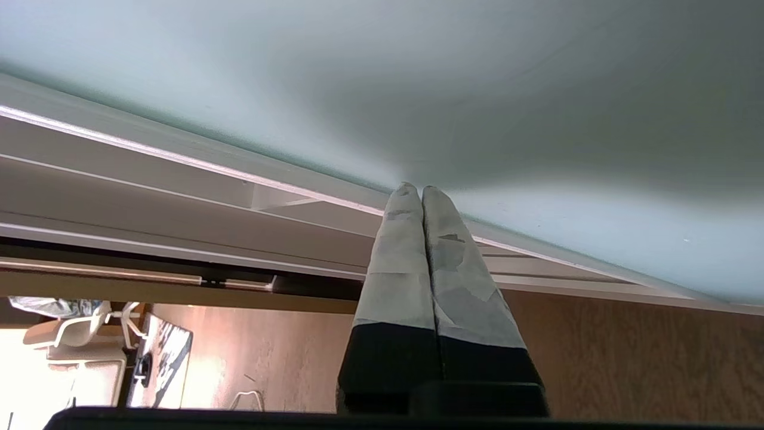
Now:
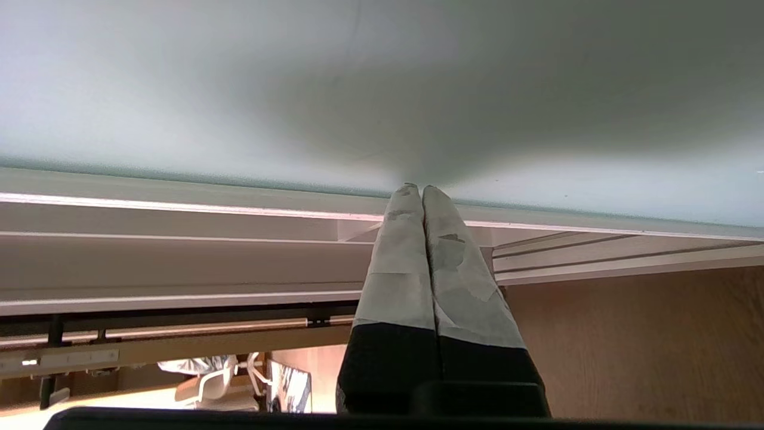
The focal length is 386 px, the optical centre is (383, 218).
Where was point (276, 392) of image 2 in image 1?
[150, 347]
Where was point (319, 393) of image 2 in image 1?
[197, 353]
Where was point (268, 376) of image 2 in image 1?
[144, 330]
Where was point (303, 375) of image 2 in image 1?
[184, 333]
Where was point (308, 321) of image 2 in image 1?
[202, 280]
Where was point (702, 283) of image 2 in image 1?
[544, 302]
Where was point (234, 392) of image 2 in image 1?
[100, 341]
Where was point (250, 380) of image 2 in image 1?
[123, 331]
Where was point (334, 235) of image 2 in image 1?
[248, 201]
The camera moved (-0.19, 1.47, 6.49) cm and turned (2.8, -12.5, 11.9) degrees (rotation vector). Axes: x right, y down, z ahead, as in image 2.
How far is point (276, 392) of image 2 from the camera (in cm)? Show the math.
Same point in image 1: (150, 347)
Lens distortion: small
Without the rotation = (150, 347) rotated by (-2.8, 12.5, -11.9) degrees = (279, 389)
Disparity in x = 279 − 276 = 3 px, too small to triangulate
Estimated depth ≈ 322.2 cm
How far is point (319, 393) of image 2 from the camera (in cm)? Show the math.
Same point in image 1: (197, 353)
Lens distortion: small
Without the rotation = (197, 353) rotated by (-2.8, 12.5, -11.9) degrees = (320, 390)
Disparity in y = 390 − 393 = -3 px, too small to triangulate
Estimated depth ≈ 238.2 cm
